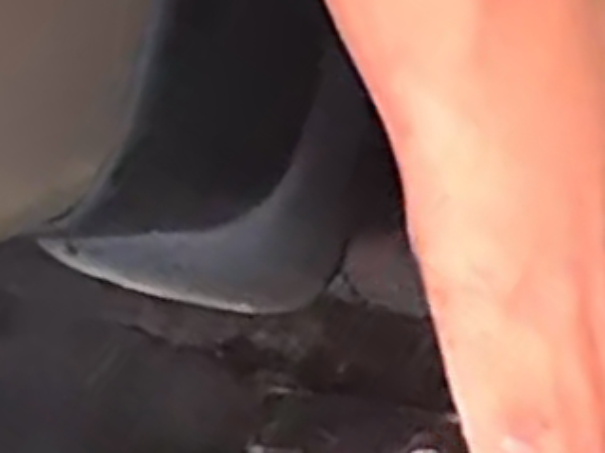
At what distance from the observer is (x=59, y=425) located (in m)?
1.16

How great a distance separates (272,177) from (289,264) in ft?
0.26

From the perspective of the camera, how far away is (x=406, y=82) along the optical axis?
0.33 meters

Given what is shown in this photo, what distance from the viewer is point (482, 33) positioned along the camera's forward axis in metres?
0.33

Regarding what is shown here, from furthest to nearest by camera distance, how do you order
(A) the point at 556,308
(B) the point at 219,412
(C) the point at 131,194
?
(B) the point at 219,412 → (C) the point at 131,194 → (A) the point at 556,308

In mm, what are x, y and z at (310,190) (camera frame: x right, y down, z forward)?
(5, -21, 781)

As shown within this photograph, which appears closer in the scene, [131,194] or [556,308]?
[556,308]

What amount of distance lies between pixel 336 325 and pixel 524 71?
912 millimetres

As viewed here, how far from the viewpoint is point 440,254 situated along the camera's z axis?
0.34 metres

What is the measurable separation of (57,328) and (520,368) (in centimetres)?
95.0

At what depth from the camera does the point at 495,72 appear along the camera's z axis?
0.33 meters

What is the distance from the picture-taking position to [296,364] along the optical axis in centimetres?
121.1

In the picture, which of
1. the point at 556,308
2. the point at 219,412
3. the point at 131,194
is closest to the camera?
the point at 556,308

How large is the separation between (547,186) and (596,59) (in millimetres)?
35

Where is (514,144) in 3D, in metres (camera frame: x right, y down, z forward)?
(0.054, -0.021, 0.331)

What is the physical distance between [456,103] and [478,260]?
0.131ft

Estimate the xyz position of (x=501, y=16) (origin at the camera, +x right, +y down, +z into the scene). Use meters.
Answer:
(0.049, -0.052, 0.328)

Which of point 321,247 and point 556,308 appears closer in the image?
point 556,308

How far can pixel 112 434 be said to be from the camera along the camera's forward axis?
3.807 feet

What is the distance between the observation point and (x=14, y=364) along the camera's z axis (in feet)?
3.92

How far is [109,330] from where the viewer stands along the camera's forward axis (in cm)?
123.4

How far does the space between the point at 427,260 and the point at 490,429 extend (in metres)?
0.05

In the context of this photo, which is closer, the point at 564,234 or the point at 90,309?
the point at 564,234
